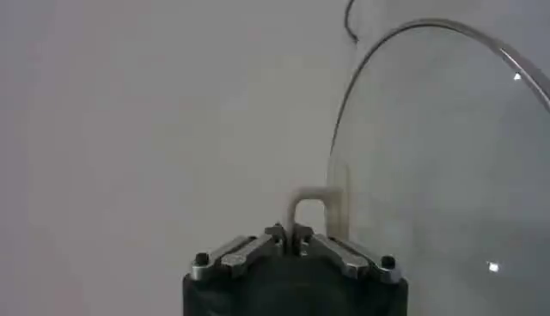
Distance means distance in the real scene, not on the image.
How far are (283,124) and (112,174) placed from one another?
34.0cm

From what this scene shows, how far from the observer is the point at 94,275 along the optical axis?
1.756 ft

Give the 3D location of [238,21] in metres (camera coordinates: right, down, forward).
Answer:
(-0.069, -0.274, 0.564)

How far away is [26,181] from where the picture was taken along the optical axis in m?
0.522

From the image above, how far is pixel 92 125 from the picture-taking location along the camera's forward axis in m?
0.536

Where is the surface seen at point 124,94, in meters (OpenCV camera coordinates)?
(-0.287, -0.122, 0.543)

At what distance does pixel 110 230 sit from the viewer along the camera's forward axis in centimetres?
53.7

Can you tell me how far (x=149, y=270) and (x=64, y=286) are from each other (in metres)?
0.157

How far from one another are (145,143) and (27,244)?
283 mm

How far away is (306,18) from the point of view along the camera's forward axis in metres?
0.554

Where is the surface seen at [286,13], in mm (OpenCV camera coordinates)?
(27, -289, 562)

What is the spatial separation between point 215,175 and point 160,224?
14.1 centimetres

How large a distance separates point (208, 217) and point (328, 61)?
1.249 ft

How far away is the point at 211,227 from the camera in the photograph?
0.544 meters

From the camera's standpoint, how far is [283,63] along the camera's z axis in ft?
1.813

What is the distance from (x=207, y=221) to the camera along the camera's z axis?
54.4cm

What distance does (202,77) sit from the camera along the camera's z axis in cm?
55.3

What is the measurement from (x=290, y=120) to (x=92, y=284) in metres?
0.490
